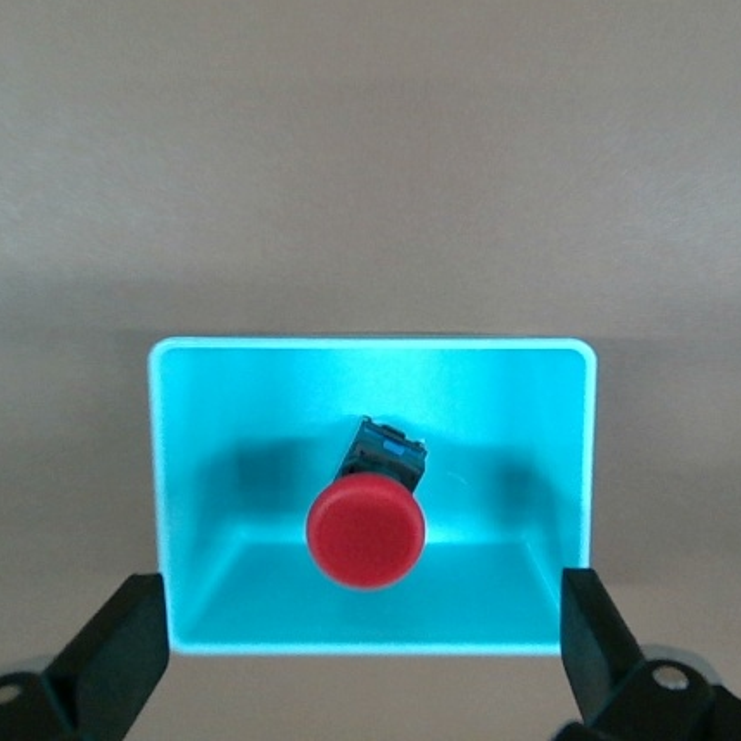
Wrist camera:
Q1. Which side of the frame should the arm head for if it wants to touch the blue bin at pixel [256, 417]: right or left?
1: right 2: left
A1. 2

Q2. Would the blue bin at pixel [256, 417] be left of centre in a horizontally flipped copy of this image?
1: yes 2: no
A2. 2

